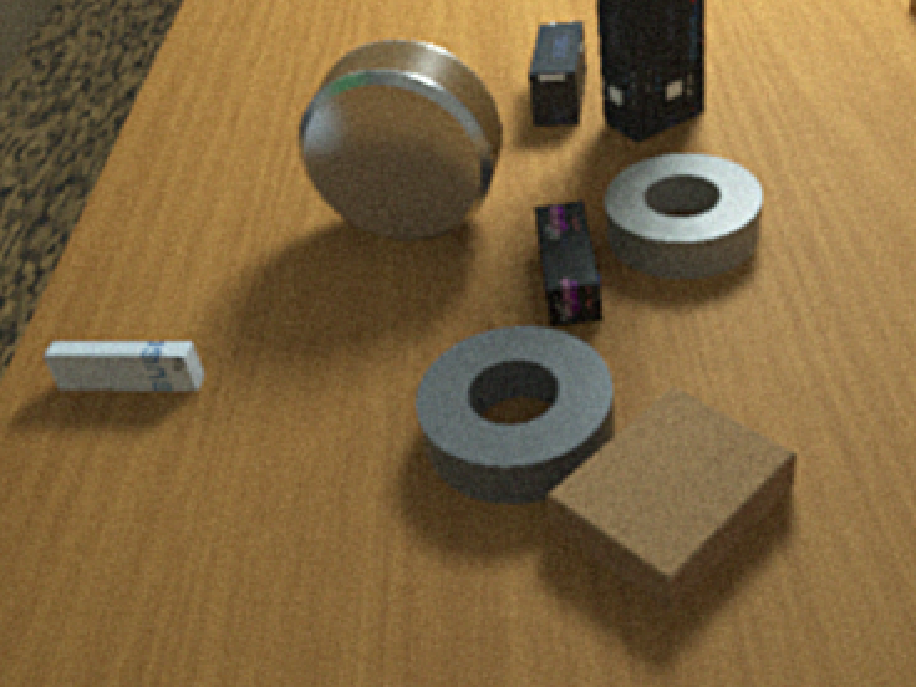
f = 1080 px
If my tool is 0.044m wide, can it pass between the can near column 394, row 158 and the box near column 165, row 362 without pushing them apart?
yes
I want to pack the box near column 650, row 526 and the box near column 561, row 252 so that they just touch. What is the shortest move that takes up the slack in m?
0.058
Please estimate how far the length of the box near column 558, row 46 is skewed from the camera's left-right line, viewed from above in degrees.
81
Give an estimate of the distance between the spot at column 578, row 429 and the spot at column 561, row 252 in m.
0.096
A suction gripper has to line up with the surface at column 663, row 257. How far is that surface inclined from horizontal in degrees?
90
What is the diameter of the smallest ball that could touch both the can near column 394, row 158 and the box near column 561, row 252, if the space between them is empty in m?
0.020
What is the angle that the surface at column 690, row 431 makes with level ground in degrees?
0
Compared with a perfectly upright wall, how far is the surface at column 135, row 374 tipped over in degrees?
0
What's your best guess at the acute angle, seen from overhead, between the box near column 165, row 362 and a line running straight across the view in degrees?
9
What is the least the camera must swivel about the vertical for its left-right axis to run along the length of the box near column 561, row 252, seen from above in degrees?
89
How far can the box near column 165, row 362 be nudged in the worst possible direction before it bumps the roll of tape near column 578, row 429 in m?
0.096
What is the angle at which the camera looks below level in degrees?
41
